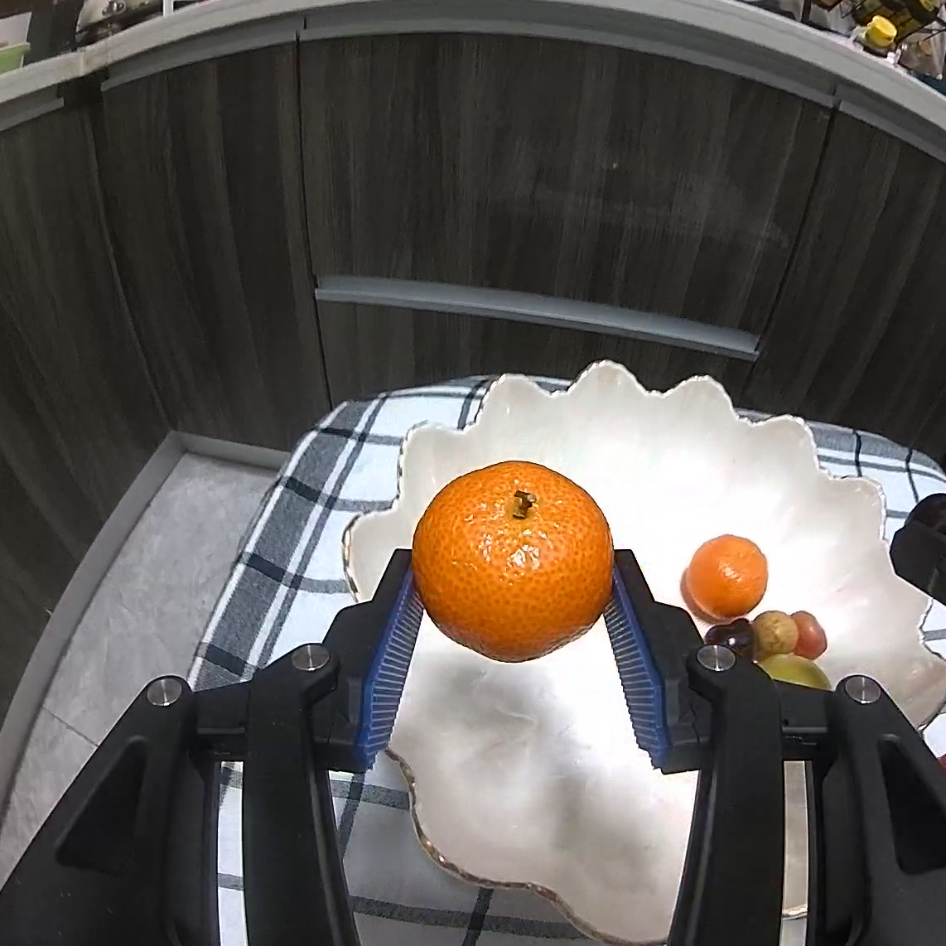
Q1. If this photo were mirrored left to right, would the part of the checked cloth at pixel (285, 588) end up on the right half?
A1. Yes

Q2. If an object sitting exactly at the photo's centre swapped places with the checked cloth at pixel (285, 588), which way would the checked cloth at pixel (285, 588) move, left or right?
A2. Right

